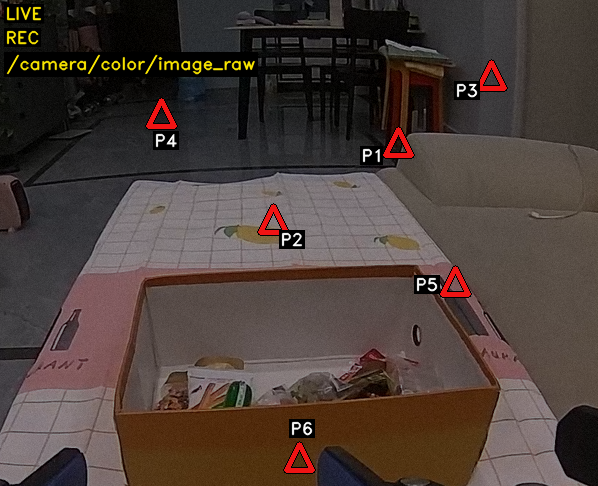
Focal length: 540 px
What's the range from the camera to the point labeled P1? approximately 3.08 m
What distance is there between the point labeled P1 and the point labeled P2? approximately 2.23 m
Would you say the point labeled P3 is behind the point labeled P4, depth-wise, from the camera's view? no
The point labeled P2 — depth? approximately 1.01 m
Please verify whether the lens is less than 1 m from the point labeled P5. yes
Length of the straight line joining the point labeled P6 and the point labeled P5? approximately 0.49 m
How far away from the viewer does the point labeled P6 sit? approximately 0.39 m
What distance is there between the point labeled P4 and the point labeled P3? approximately 2.89 m
